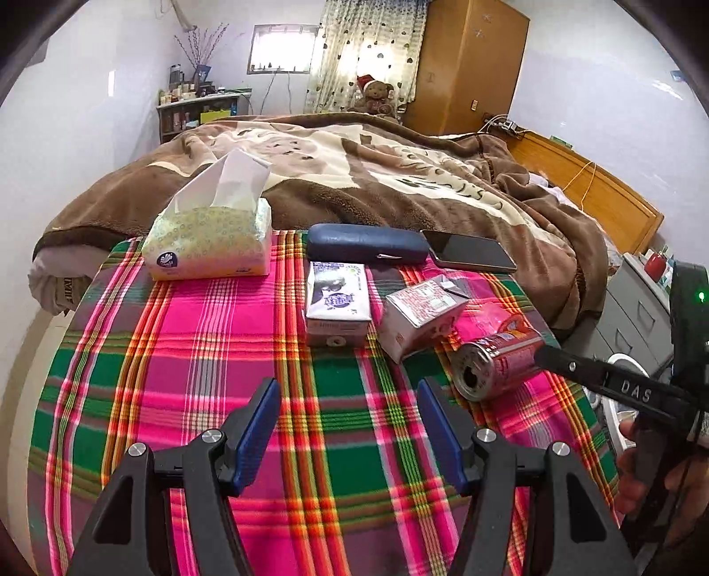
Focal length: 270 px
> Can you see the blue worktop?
no
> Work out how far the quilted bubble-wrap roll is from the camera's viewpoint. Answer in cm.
not found
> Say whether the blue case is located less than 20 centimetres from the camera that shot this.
no
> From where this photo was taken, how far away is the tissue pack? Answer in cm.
22.8
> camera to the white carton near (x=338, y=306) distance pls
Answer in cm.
20.8
